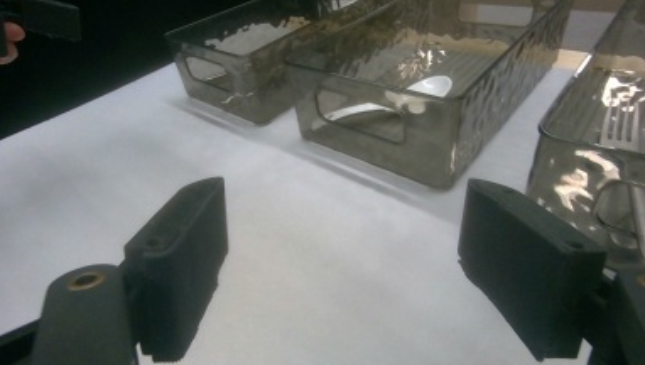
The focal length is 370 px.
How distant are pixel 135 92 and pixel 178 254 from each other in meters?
0.500

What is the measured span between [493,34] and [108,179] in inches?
17.44

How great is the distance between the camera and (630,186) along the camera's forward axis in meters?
0.174

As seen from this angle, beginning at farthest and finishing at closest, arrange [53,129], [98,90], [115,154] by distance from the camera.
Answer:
[98,90]
[53,129]
[115,154]

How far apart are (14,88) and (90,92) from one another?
9.1cm

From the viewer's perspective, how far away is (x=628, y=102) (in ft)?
1.067

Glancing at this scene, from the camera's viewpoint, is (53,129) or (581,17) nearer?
(53,129)

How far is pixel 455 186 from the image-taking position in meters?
0.275

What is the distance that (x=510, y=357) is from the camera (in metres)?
0.182

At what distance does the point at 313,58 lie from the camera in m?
0.329

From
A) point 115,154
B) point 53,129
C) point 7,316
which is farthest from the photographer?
point 53,129

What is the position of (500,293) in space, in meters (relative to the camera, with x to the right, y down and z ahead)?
(0.039, 0.024, 0.081)

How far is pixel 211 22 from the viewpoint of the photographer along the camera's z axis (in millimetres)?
449

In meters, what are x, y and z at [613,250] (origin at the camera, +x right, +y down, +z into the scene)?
(0.153, 0.036, 0.197)

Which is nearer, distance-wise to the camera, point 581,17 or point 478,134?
point 478,134

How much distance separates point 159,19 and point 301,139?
39.5 centimetres

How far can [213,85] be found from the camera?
38.7 cm

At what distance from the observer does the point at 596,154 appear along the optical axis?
0.174 m

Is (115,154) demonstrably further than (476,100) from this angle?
Yes

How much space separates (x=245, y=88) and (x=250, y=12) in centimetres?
19.0

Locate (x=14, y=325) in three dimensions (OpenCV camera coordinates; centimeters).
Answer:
(-19.9, 9.2, 23.0)

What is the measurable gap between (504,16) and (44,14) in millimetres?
437

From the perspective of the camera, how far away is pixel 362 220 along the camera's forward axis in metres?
0.262
